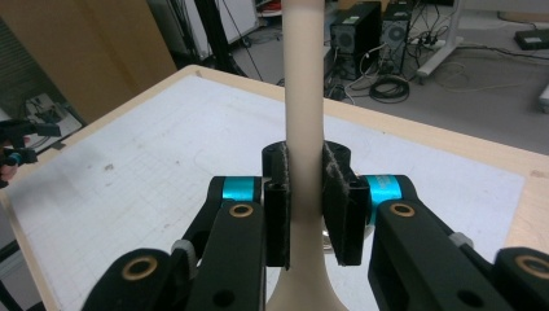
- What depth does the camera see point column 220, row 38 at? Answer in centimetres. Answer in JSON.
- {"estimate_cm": 154.3}
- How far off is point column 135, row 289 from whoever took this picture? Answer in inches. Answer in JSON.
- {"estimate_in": 1.9}
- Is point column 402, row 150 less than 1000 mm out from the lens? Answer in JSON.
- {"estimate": true}
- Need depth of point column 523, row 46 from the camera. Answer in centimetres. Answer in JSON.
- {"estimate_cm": 167.9}
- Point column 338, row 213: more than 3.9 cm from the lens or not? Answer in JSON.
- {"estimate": true}
